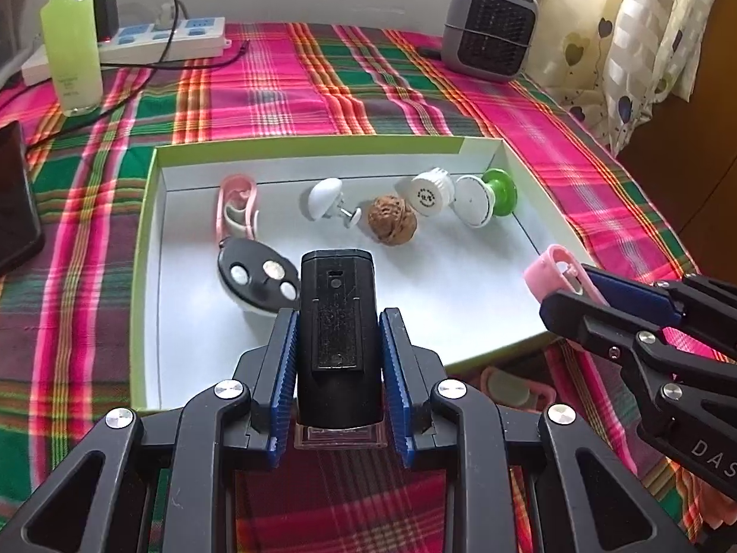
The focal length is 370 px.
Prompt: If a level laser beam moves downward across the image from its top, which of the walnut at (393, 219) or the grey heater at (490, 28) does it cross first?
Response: the grey heater

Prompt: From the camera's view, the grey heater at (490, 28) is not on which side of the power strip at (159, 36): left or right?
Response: left

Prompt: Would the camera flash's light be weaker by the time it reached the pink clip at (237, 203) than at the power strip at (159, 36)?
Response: no

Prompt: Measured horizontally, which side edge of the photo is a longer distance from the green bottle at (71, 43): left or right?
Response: right

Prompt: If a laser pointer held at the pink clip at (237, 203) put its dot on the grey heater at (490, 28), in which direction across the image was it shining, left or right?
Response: right

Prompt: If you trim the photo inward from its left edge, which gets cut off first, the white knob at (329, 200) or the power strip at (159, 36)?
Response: the power strip

